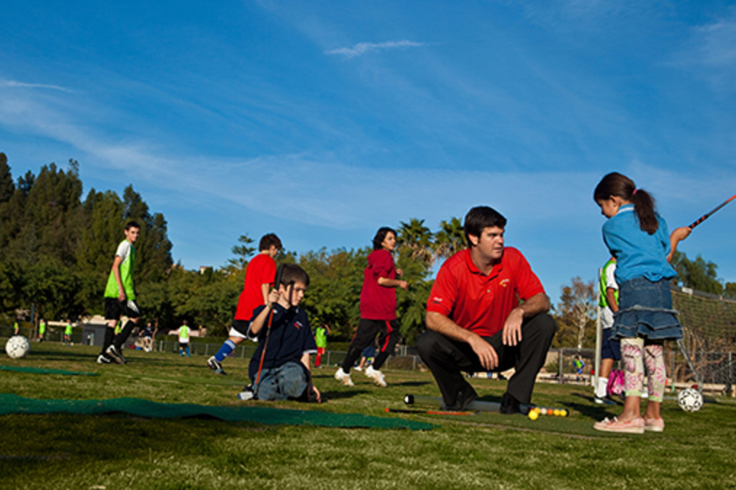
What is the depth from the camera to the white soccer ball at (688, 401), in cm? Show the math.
Edge pixels: (676, 399), (703, 399)
Physical size across the view ≈ 33.1 cm
Size in the image = 703 − 676 = 27 px
Focal length ≈ 680 px
Distance = focal length × physical size ÷ size in the image = 680 × 33.1 ÷ 27 = 833.6 cm
